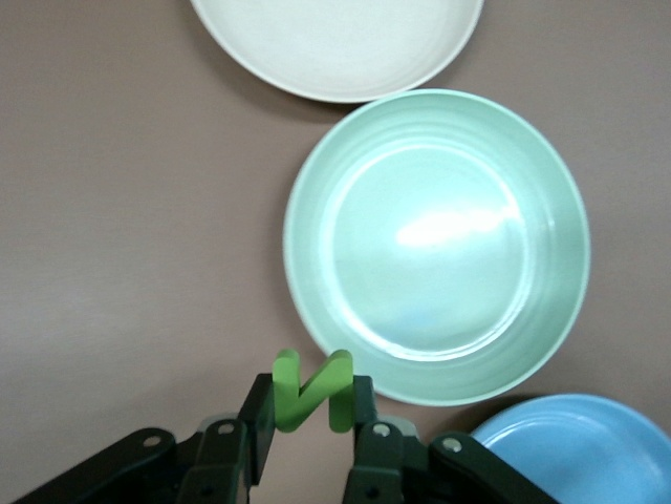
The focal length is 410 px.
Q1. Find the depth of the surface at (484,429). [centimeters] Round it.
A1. 25 centimeters

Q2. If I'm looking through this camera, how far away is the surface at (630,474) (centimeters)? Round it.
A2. 27 centimeters

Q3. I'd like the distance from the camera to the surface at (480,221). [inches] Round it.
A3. 11 inches

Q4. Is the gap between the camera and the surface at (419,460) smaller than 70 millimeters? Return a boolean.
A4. false

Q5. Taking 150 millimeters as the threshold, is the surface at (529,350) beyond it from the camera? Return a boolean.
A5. true

